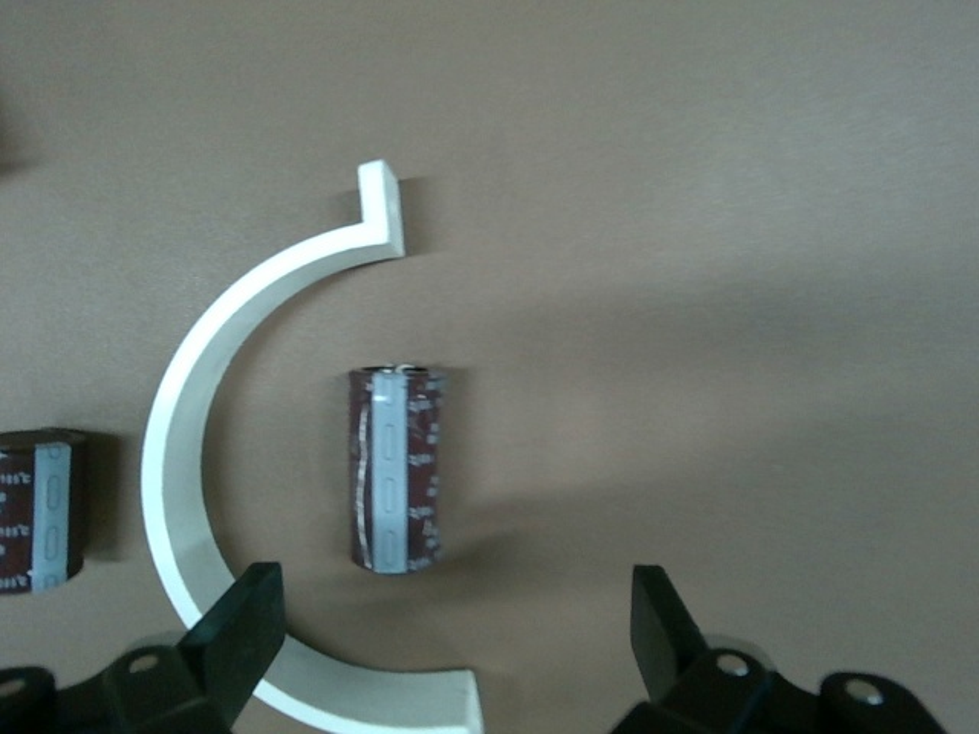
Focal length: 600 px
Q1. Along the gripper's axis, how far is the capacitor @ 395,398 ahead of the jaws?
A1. 0.014 m

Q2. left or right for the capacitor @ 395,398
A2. left

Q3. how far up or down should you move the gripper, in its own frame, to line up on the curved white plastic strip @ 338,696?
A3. 0.048 m down

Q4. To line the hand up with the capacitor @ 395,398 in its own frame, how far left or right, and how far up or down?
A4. 0.019 m left, 0.054 m up

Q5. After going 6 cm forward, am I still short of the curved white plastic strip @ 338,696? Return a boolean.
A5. false

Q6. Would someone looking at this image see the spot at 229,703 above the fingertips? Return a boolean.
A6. false

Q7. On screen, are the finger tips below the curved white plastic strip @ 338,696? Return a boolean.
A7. false

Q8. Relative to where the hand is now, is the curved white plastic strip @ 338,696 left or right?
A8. left

